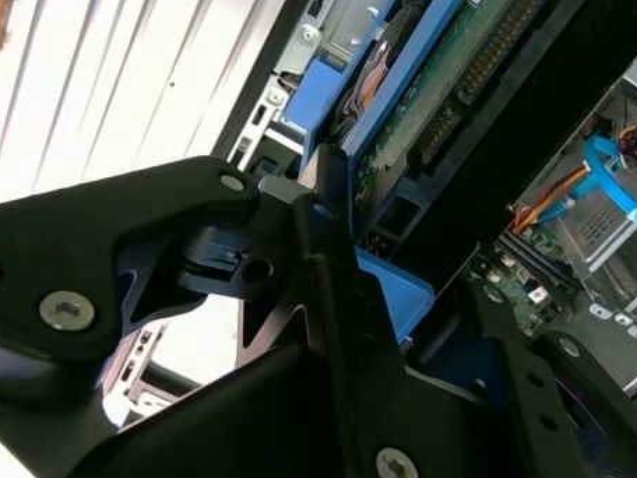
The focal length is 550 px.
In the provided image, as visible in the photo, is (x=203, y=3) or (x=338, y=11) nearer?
(x=338, y=11)

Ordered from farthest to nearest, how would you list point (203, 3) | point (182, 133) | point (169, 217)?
1. point (182, 133)
2. point (203, 3)
3. point (169, 217)

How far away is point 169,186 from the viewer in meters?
0.101

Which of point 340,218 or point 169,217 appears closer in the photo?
point 169,217

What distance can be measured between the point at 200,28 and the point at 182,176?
0.395 meters

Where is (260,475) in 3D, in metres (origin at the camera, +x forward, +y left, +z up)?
(0.065, 0.007, -0.028)

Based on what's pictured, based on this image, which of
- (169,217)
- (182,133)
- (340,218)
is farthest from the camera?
(182,133)

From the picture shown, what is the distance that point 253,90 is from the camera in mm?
307

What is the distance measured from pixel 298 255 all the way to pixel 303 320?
1.5 cm

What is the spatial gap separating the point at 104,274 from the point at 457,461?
0.057m

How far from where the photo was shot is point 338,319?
0.085 metres

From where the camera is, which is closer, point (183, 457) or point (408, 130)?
point (183, 457)

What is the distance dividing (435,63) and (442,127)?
0.076ft

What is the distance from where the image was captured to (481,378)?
4.05 inches

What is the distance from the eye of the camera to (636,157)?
12.75 inches

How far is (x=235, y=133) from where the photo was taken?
321 millimetres

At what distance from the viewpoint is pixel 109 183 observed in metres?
0.094

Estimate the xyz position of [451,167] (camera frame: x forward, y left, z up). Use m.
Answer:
(0.120, -0.029, 0.016)

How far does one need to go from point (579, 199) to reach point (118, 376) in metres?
0.382

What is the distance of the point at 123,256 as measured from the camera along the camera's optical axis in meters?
0.087

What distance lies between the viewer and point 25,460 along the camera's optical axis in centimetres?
6.3

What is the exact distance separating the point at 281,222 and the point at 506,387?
55 mm

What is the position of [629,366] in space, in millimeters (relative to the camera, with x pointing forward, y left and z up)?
(399, -229, -94)
